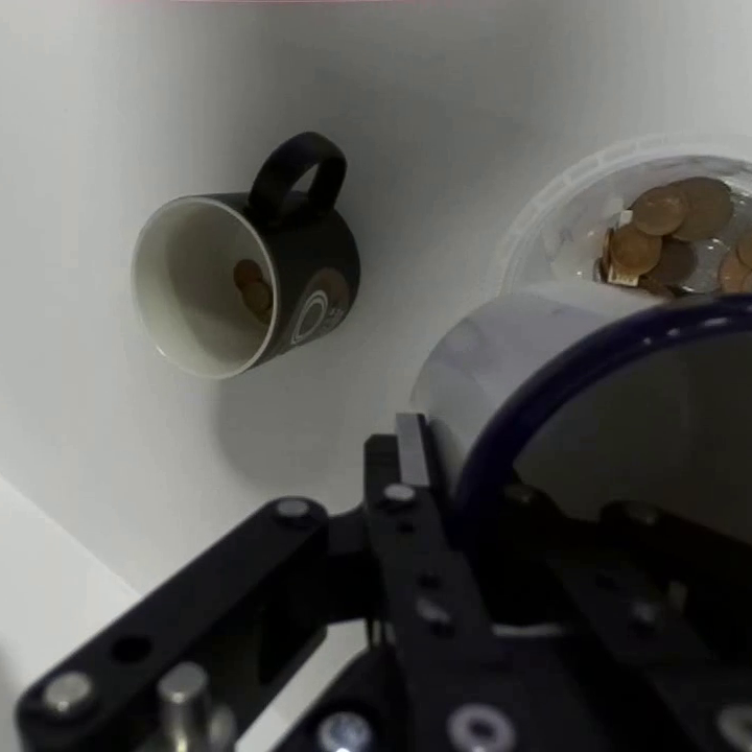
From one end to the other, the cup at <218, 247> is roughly twelve centimetres.
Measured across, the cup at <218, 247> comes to eight centimetres.
